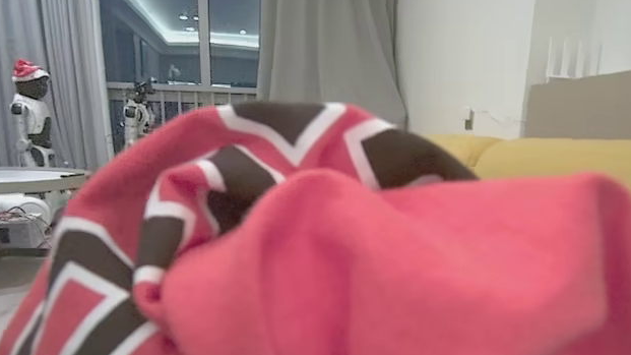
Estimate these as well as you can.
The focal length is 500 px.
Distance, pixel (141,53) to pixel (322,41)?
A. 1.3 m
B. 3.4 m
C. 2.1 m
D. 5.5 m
A. 1.3 m
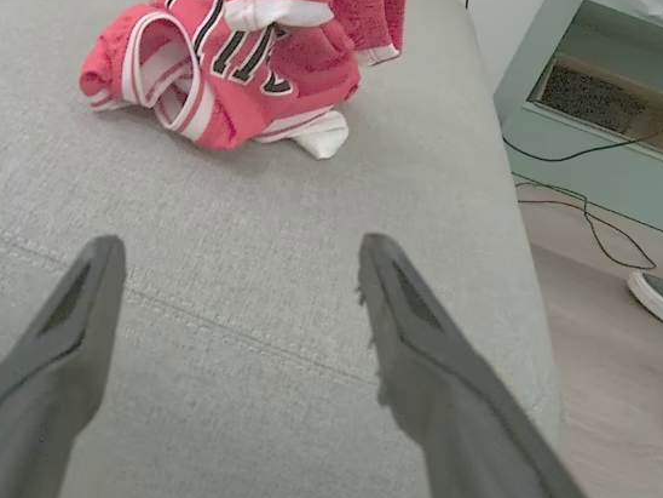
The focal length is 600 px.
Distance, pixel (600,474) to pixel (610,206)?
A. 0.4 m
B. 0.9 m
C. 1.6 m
B. 0.9 m
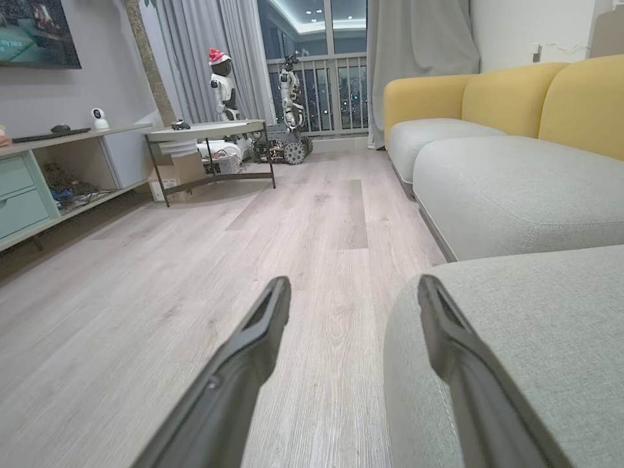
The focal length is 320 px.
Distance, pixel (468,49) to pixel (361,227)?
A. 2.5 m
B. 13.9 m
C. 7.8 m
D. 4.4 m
A. 2.5 m
